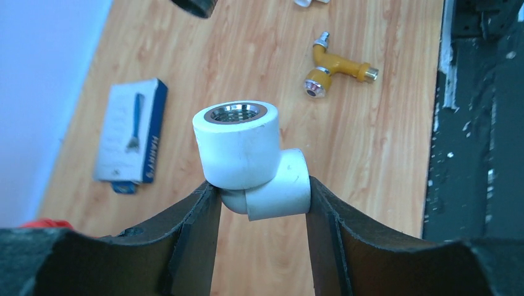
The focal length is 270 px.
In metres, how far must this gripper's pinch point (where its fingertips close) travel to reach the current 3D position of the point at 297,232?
0.251

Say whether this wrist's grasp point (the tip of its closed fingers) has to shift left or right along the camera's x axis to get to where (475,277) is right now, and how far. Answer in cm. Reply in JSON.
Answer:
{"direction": "right", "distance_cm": 2.8}

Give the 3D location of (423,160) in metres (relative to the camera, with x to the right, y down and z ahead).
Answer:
(0.203, 0.013, 0.346)

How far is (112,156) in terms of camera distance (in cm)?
48.1

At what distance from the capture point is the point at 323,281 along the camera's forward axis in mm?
99

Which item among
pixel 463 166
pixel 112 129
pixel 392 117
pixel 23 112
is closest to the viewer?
pixel 463 166

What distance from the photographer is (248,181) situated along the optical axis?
11.4 cm

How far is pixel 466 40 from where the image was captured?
362 millimetres

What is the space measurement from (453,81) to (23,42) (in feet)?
2.484

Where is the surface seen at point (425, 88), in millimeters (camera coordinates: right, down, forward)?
(218, -87, 366)

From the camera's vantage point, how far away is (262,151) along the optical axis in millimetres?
110

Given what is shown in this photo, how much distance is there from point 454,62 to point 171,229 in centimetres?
42.7

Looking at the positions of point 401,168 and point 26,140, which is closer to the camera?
point 401,168

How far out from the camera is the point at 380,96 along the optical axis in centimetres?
38.3

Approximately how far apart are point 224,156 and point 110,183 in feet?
1.625

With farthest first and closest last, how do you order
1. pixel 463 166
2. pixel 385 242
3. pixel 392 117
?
1. pixel 392 117
2. pixel 463 166
3. pixel 385 242

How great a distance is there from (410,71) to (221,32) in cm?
34.1

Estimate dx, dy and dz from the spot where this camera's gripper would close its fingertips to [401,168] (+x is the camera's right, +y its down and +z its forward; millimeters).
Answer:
(180, 6, 202)

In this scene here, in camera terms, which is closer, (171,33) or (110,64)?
(171,33)

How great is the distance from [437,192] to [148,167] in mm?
441

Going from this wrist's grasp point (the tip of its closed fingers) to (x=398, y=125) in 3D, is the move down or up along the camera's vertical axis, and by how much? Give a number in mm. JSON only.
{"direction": "up", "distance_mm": 52}

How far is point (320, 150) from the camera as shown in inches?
15.47

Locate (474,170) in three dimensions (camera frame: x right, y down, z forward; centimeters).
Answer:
(25.2, 2.4, 32.1)

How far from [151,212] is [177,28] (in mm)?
373

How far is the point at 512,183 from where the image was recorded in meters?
0.305

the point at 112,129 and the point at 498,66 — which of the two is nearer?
the point at 498,66

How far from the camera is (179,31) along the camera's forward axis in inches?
21.62
